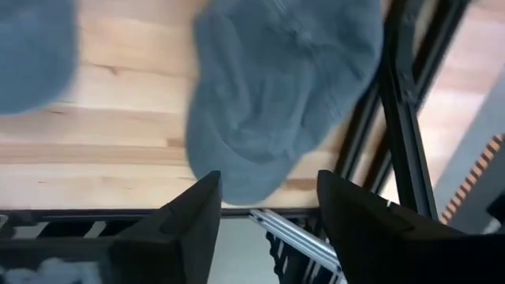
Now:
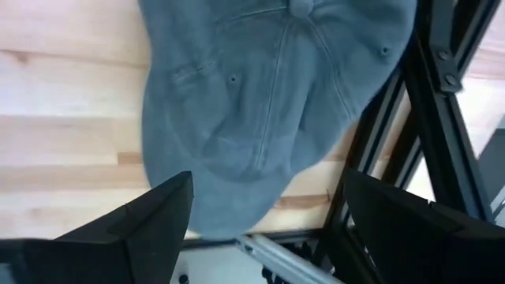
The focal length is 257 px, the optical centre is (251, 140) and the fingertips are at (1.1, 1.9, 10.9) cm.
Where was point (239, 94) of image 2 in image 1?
[258, 99]
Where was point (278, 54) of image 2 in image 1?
[288, 71]
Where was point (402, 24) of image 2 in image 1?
[372, 54]
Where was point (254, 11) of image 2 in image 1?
[271, 41]
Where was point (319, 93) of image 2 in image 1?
[315, 99]
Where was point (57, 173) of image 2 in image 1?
[123, 151]
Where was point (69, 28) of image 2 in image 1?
[146, 52]
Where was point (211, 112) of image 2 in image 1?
[238, 111]
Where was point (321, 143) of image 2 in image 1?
[316, 136]
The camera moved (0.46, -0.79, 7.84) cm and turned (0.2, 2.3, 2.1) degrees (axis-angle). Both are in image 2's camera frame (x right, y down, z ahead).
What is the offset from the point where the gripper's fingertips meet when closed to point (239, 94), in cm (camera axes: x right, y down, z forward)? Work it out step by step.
Same point in image 1: (258, 99)
Lens distortion: small
Corrected for the turn = (258, 99) rotated by (-0.2, -2.3, -2.1) degrees = (246, 100)
Shift in x = 246 − 239 = 7 px, too small to triangulate
Estimated depth ≈ 19.3 cm
Right of the camera = (x − centre x) × depth / focal length = (239 − 251) × 19.3 / 257 = -0.9 cm
Down from the camera = (y − centre y) × depth / focal length = (94 − 140) × 19.3 / 257 = -3.5 cm
Offset = (right, down, depth) − fingertips = (-0.9, -3.5, 19.3) − (1.1, 1.9, 10.9) = (-2.0, -5.4, 8.4) cm
Between the fingers? no
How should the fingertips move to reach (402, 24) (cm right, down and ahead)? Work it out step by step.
Same point in image 1: (372, 54)
Lens distortion: small
Corrected for the turn = (372, 54) rotated by (-0.2, -2.3, -2.1) degrees = (356, 52)
Shift in x = 356 − 402 = -46 px
Pixels from centre = 356 − 251 = 105 px
Depth = (focal length × move right − pixels from centre × move ahead) / shift = (257 × 0.46 − 105 × 7.84) / (-46) = (118.22 − 823.2) / (-46) = -704.98 / (-46) = 15.3 cm
Right of the camera = (x − centre x) × depth / focal length = (402 − 251) × 15.3 / 257 = 9.0 cm
Down from the camera = (y − centre y) × depth / focal length = (24 − 140) × 15.3 / 257 = -6.9 cm
Offset = (right, down, depth) − fingertips = (9.0, -6.9, 15.3) − (1.1, 1.9, 10.9) = (7.9, -8.8, 4.4) cm
Between the fingers? no
